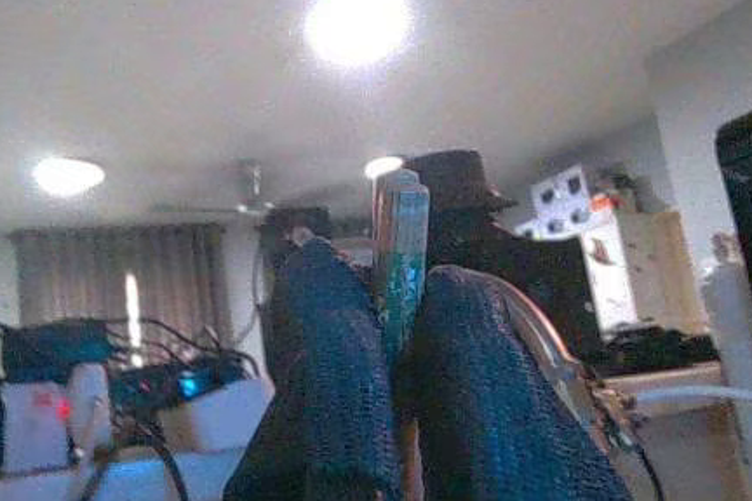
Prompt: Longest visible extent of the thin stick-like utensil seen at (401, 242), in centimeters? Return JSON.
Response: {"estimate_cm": 2.3}

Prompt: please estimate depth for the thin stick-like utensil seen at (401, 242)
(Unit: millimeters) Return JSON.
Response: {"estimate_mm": 88}

